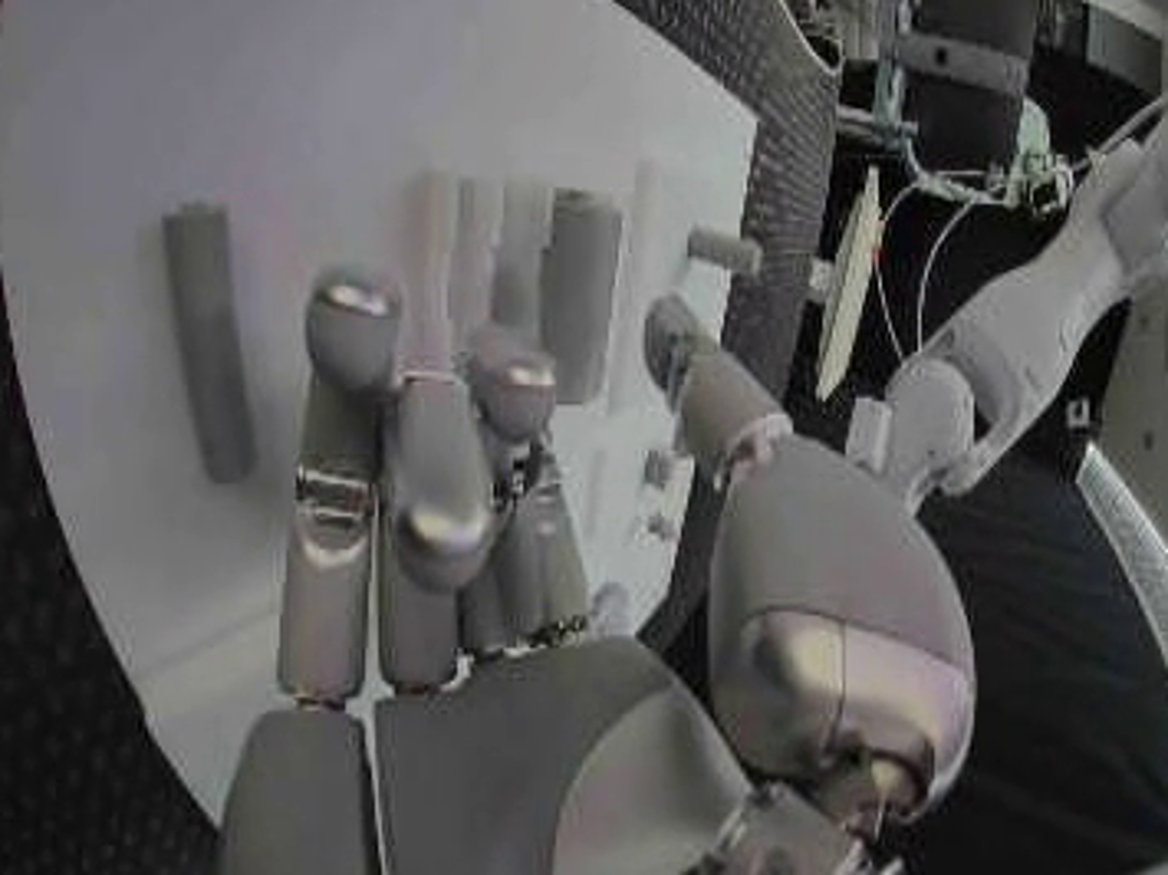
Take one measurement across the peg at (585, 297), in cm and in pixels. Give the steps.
Actual size ≈ 2.5 cm
Edge pixels: (541, 292), (613, 301)
Apparent size = sqrt((613 - 541)^2 + (301 - 292)^2) = 73 px
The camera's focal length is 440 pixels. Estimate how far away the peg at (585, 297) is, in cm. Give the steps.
Depth = focal length * actual size / apparent size = 440 * 2.5 / 73 = 15.1 cm
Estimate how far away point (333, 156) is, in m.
0.096
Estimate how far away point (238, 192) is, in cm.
7.9
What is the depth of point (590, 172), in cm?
17.4
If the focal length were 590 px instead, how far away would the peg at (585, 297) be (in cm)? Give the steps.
Depth = focal length * actual size / apparent size = 590 * 2.5 / 73 = 20.2 cm
